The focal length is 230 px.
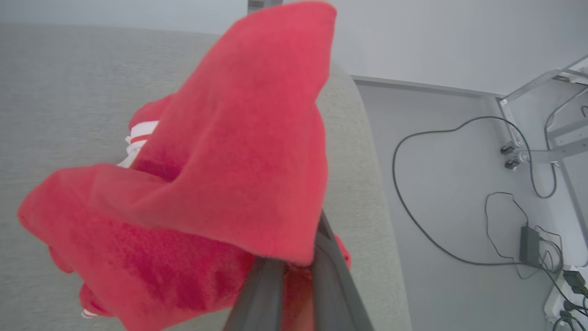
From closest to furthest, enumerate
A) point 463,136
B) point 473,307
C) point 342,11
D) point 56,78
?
1. point 56,78
2. point 342,11
3. point 473,307
4. point 463,136

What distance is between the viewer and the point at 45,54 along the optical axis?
0.773ft

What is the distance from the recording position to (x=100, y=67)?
0.244 metres

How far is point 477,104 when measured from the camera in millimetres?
993

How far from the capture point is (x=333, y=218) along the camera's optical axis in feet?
0.810

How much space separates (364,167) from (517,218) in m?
0.996

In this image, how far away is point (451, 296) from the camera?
70.2cm

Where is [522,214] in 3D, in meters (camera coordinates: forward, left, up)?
(0.863, -0.907, -0.200)

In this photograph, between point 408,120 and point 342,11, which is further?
point 408,120

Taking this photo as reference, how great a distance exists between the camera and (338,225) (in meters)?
0.245

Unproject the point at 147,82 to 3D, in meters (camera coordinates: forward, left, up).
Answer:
(0.250, 0.165, 0.092)

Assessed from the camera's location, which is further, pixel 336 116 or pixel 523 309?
pixel 523 309

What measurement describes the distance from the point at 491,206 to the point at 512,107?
1.642 feet

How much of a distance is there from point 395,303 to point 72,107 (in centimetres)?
38.7

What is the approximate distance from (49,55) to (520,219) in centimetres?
136.0

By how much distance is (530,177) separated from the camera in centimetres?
92.8

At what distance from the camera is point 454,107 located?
958 mm

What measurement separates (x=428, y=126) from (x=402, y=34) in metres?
0.416

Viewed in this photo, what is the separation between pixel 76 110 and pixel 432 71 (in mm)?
967

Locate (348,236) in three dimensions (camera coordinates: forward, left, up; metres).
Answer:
(0.244, -0.059, -0.077)

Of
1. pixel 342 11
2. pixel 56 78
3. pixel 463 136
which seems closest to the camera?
pixel 56 78

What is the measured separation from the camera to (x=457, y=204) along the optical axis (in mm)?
812

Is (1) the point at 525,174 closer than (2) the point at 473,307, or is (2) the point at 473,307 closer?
(2) the point at 473,307
